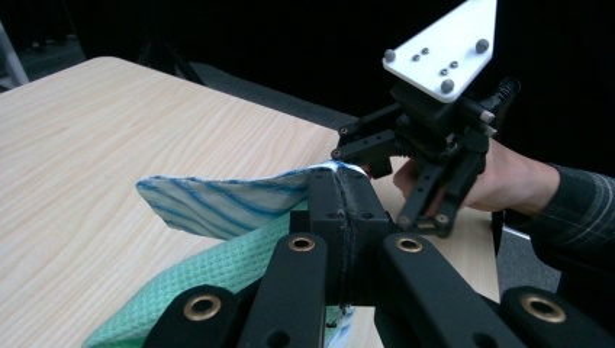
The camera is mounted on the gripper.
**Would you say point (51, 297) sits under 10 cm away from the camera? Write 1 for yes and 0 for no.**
0

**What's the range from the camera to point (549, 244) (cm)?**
Roughly 31 cm.

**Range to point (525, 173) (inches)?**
Roughly 11 in.

